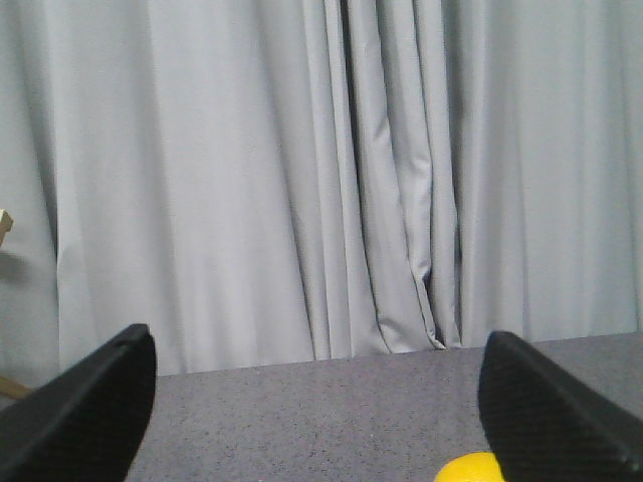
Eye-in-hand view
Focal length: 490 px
1. in gripper-cam coordinates, is the yellow lemon seen at <474, 464> an up move or a down move?
down
2. Align with the yellow lemon seen at <474, 464>: left or right?
right
3. If the gripper moves 30 centimeters in the direction it points, is it still short of the yellow lemon seen at <474, 464>, or not?
no
